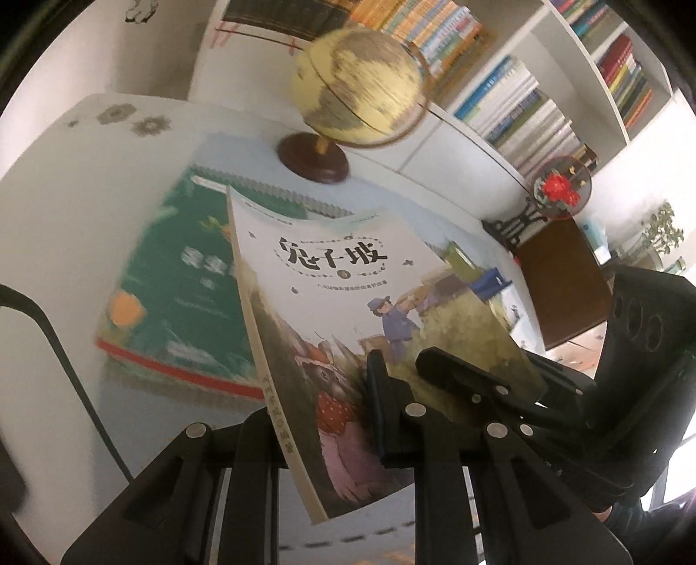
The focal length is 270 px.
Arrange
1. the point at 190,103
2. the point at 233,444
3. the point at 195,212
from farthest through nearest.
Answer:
1. the point at 190,103
2. the point at 195,212
3. the point at 233,444

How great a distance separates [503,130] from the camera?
1.619 feet

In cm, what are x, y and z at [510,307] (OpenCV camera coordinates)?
(35.9, 3.8, 50.1)

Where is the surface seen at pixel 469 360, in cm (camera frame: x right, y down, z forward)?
(7.3, 4.1, 14.1)

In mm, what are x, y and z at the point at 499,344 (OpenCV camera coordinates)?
(95, 34, 144)

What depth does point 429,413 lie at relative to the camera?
0.261 ft

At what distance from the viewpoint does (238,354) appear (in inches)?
8.13

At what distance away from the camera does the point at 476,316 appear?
0.160 meters

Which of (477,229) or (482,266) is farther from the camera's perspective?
(477,229)

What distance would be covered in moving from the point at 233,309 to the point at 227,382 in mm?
64

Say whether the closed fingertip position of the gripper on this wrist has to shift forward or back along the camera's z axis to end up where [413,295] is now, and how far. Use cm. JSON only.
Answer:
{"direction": "forward", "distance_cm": 4.9}

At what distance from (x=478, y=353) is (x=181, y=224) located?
0.281 m

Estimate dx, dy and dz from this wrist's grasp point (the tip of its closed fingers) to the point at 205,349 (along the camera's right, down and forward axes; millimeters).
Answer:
(-114, 14, 63)

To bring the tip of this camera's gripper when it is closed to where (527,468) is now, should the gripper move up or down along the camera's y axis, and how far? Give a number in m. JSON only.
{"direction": "down", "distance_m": 0.017}

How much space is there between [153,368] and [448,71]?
665mm

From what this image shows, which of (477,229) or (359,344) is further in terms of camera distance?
(477,229)

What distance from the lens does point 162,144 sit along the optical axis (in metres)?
0.303

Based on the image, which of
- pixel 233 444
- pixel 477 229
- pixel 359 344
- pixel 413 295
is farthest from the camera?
pixel 477 229

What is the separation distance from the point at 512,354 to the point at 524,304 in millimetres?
594

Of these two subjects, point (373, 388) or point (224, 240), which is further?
point (224, 240)

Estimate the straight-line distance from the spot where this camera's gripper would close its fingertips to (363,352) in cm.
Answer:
1.1

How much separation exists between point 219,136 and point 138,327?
0.352 m

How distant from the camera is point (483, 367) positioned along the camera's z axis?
0.447 ft

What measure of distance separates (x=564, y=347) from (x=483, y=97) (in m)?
0.717

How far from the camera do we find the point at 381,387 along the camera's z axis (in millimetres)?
99

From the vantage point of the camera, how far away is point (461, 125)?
17.83 inches

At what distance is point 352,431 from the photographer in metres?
0.099
